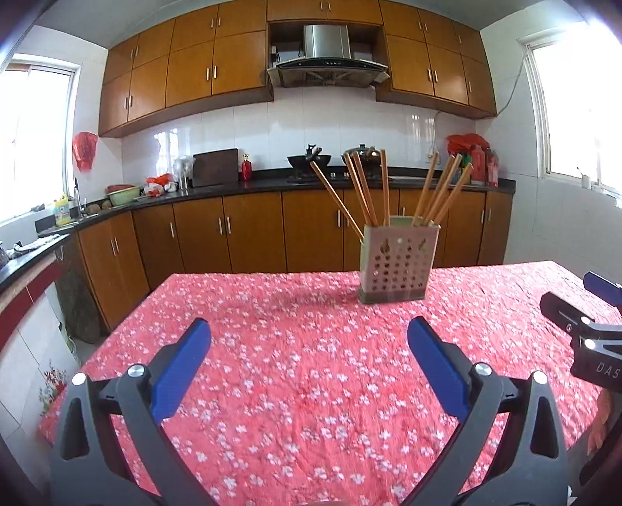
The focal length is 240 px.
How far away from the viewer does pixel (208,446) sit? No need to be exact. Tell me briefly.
Roughly 16 centimeters.
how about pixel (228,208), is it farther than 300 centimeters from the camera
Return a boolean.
false
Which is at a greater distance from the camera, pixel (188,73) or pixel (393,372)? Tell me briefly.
Farther: pixel (188,73)
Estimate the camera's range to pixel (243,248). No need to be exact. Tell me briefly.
152 centimeters or so.
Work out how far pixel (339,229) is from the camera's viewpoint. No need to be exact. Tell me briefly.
150 centimeters.
